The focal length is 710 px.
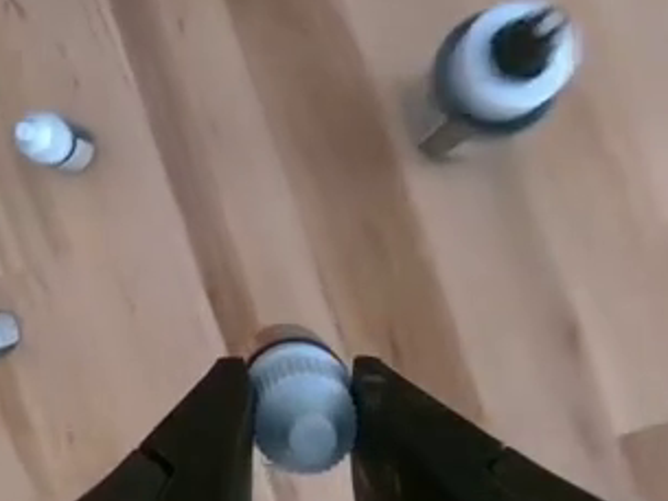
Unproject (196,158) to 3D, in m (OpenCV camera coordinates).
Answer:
(-0.056, -0.037, 0.280)

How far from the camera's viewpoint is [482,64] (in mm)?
187

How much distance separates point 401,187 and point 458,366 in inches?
2.86

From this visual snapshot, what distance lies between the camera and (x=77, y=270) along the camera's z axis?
280mm

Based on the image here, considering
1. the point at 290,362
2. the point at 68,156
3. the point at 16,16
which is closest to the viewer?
the point at 290,362

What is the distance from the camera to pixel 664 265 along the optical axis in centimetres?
28.4

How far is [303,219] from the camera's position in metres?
0.281

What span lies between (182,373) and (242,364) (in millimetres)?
187

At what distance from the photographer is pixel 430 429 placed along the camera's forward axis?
80mm

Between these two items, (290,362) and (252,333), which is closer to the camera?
(290,362)

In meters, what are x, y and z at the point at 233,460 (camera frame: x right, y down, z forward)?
(-0.010, 0.022, 0.071)

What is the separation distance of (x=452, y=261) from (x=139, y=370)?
0.132 metres

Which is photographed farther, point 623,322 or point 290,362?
point 623,322

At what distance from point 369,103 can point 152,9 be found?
95 mm

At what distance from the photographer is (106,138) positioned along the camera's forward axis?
0.918ft

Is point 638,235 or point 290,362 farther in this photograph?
point 638,235

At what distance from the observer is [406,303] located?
0.926ft

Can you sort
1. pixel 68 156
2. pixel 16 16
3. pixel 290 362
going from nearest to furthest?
pixel 290 362 → pixel 68 156 → pixel 16 16

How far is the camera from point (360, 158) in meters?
0.282

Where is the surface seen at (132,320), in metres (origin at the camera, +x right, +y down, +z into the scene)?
(-0.082, 0.029, 0.281)

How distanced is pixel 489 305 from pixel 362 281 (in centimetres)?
4.9

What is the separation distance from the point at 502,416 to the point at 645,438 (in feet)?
0.172

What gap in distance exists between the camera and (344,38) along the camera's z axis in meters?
0.281
